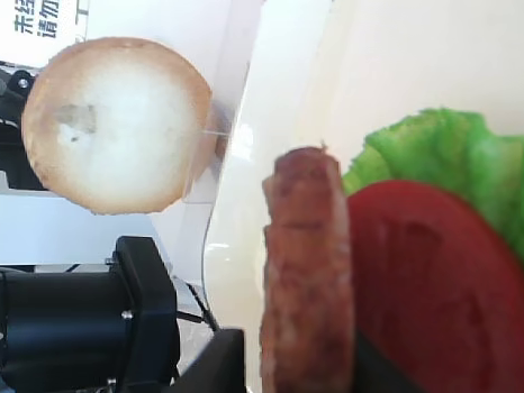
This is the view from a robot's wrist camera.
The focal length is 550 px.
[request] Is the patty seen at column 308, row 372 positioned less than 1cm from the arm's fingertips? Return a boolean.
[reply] False
